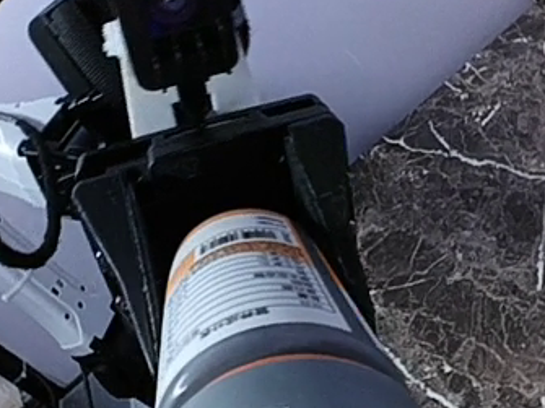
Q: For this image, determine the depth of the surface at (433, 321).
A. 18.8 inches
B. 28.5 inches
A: A
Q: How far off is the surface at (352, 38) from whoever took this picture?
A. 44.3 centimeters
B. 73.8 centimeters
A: B
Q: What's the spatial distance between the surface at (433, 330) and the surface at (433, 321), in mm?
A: 10 millimeters
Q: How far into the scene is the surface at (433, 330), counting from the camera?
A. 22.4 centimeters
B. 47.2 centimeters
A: B
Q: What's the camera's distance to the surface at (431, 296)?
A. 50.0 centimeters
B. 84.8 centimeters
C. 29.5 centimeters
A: A
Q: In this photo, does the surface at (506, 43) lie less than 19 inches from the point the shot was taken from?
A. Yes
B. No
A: B
